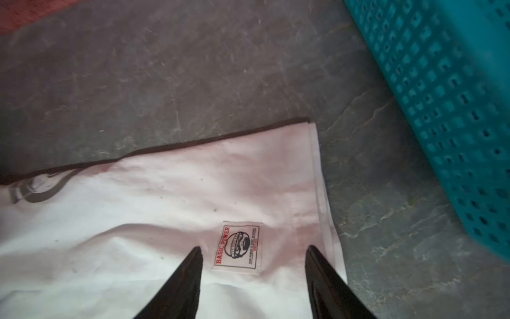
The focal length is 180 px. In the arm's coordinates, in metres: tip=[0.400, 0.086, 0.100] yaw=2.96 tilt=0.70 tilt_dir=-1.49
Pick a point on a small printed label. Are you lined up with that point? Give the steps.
Small printed label: pixel (238, 253)
Going straight down, the gripper lands at: (267, 231)
Error right in the picture ≈ -0.027 m
Error up in the picture ≈ -0.018 m
Picture right, in the arm's axes = (cos(yaw), sin(yaw)) = (cos(2.96), sin(2.96)) = (-0.984, 0.181)
Picture up, in the arm's axes = (-sin(yaw), cos(yaw)) = (-0.181, -0.984)
Move = error right · picture right + error up · picture up = -0.027 · (-0.984, 0.181) + (-0.018) · (-0.181, -0.984) = (0.030, 0.013) m
Target = tip + move = (0.400, 0.086) + (0.030, 0.013) = (0.430, 0.099) m
Distance to move = √(0.030² + 0.013²) = 0.033 m
Lined up (within 0.02 m)? 0.033 ≥ 0.02, so no
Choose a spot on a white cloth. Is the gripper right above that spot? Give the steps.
White cloth: pixel (94, 245)
Going straight down, the gripper lands at: (267, 231)
Error right in the picture ≈ -0.183 m
Error up in the picture ≈ -0.016 m
Picture right, in the arm's axes = (cos(yaw), sin(yaw)) = (cos(2.96), sin(2.96)) = (-0.984, 0.181)
Picture up, in the arm's axes = (-sin(yaw), cos(yaw)) = (-0.181, -0.984)
Move = error right · picture right + error up · picture up = -0.183 · (-0.984, 0.181) + (-0.016) · (-0.181, -0.984) = (0.183, -0.017) m
Target = tip + move = (0.400, 0.086) + (0.183, -0.017) = (0.583, 0.069) m
Distance to move = √(0.183² + (-0.017)²) = 0.184 m
Lined up (within 0.02 m)? 0.184 ≥ 0.02, so no
